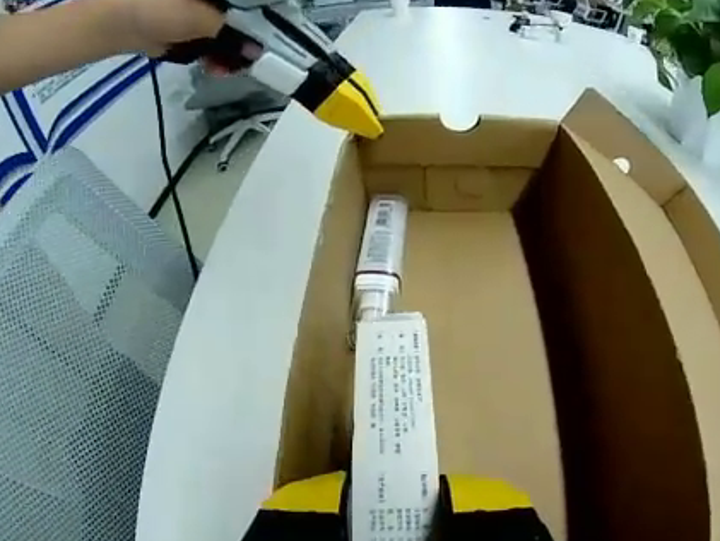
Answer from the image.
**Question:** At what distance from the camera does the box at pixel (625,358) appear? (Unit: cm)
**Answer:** 13.6 centimetres.

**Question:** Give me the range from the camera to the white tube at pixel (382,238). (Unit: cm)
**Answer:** 24.0 centimetres.

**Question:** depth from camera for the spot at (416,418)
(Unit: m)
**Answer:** 0.110 metres.

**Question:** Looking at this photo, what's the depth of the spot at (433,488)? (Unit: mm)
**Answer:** 94 millimetres.

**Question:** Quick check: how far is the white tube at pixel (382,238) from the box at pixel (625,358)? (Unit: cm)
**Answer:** 16.5 centimetres.

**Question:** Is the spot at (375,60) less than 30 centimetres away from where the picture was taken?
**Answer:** No.

